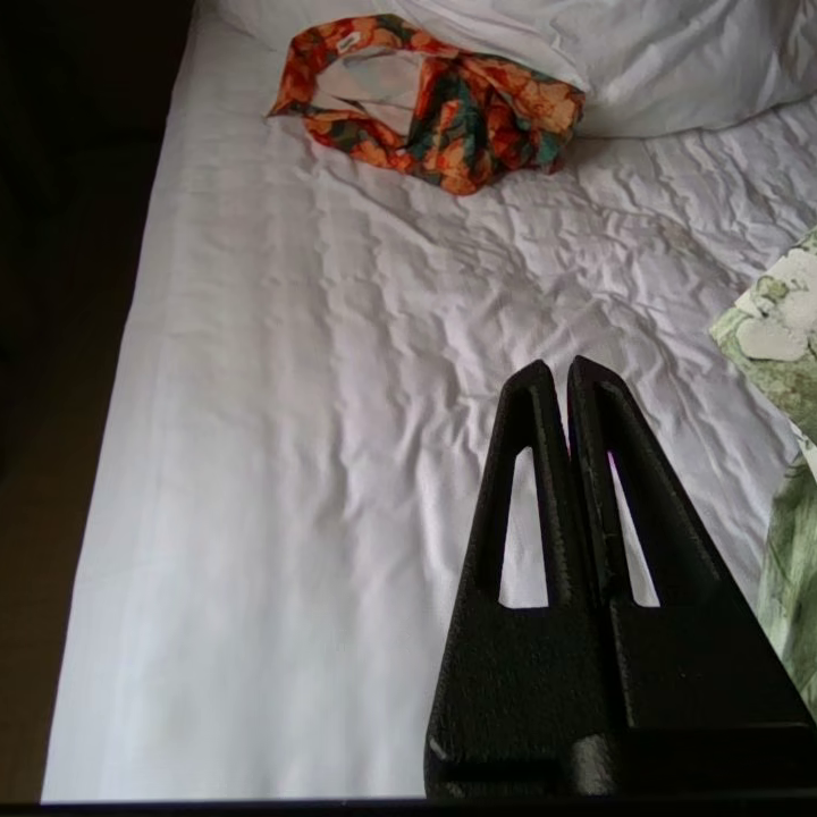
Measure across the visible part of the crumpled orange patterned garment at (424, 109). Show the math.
True span ~ 18.9 cm
Edges: (401, 171), (450, 44)
Span in pixels = sqrt((450 - 401)**2 + (171 - 44)**2) = 136 px
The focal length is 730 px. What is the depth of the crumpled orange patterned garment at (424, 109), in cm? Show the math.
Depth = focal length * true span / span in pixels = 730 * 18.9 / 136 = 101.4 cm
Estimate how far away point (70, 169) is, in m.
1.900
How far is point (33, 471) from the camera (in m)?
1.354
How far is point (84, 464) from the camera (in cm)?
137.6
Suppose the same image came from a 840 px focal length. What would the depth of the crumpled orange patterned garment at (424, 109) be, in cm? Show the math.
Depth = focal length * true span / span in pixels = 840 * 18.9 / 136 = 116.7 cm
